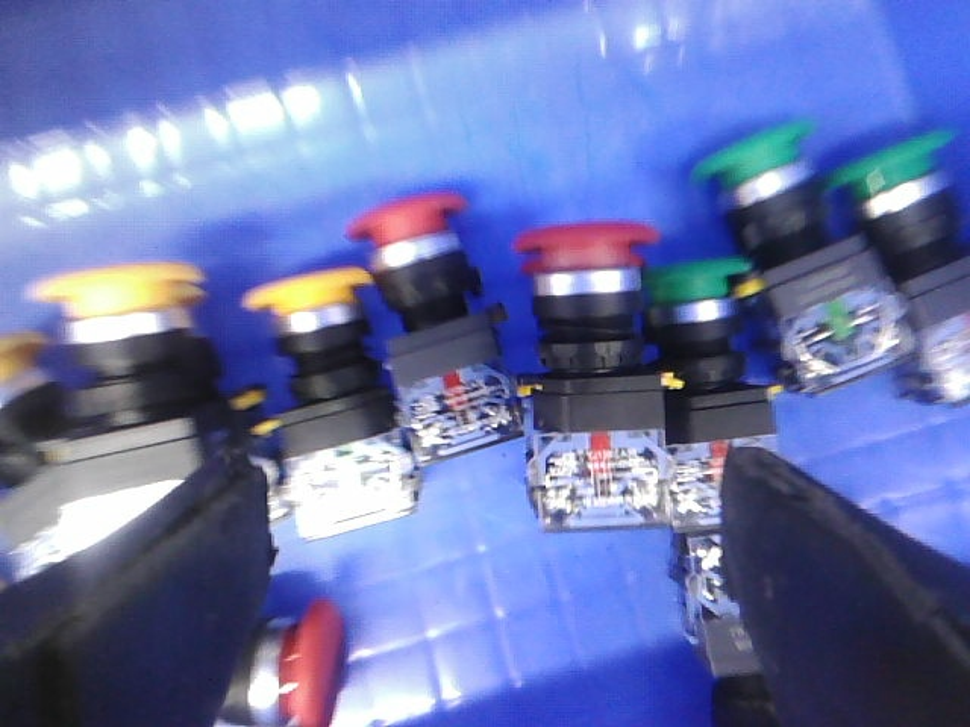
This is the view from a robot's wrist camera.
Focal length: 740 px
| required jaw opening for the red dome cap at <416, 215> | 1 centimetre |
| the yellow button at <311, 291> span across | 1 centimetre |
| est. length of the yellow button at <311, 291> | 4 centimetres |
